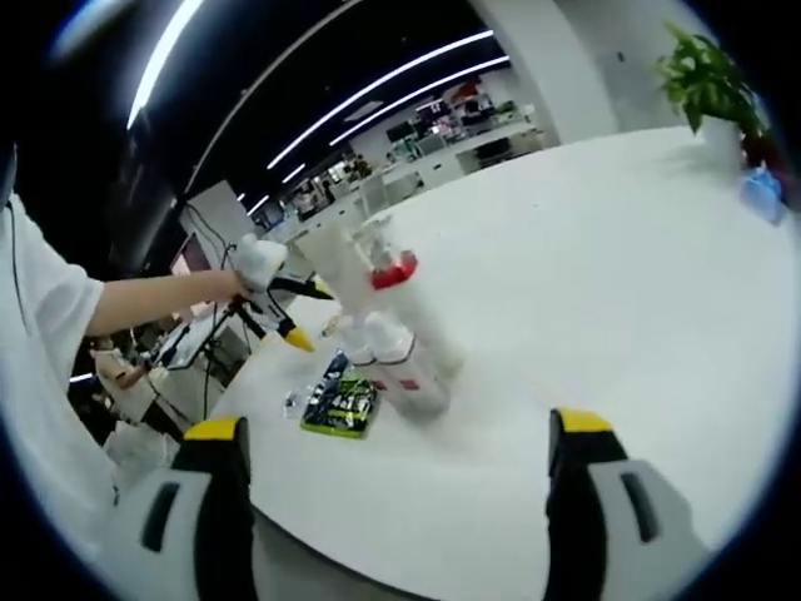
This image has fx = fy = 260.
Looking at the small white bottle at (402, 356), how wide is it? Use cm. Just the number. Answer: 4
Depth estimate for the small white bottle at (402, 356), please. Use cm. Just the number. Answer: 19
